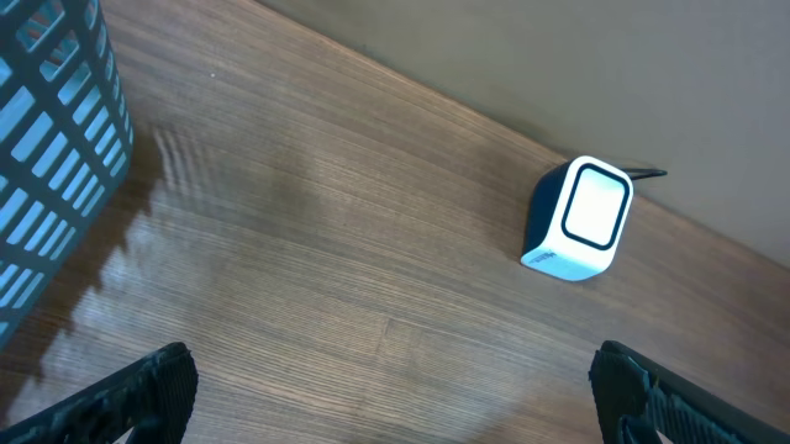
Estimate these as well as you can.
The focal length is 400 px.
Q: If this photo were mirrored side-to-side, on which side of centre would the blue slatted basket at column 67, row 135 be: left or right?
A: right
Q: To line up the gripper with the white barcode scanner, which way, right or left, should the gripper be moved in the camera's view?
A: right
